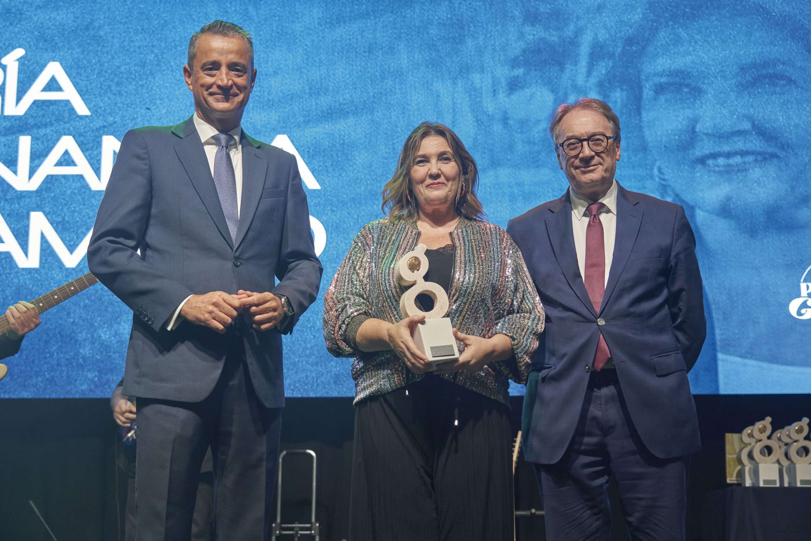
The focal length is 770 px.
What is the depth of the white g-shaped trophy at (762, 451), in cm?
352.7
